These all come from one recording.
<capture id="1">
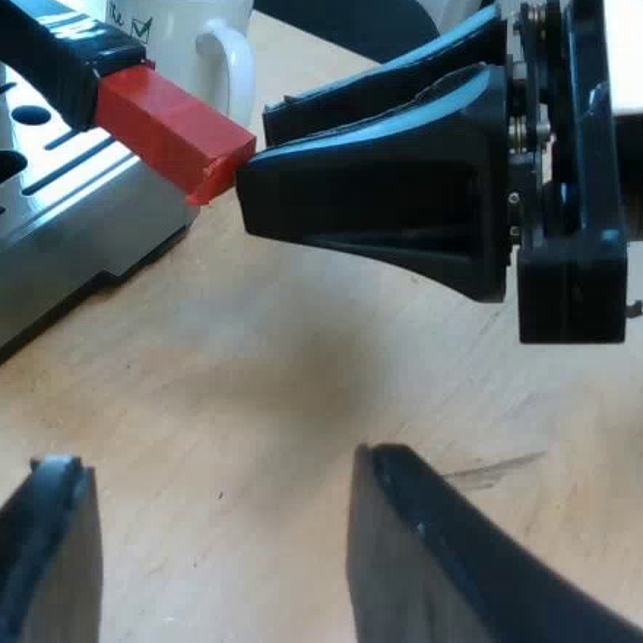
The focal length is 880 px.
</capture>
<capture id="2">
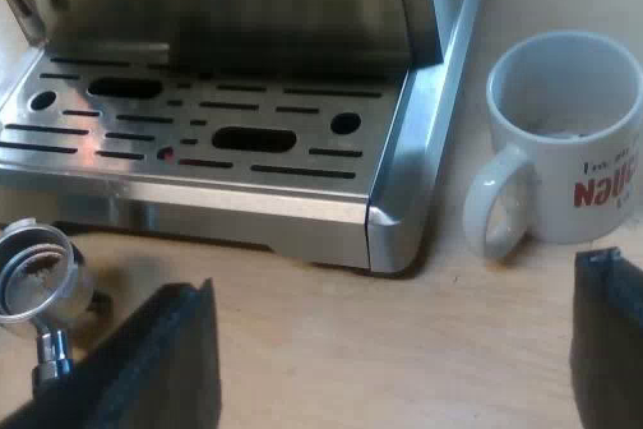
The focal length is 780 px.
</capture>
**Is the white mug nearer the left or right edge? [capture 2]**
right

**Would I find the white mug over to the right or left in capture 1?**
left

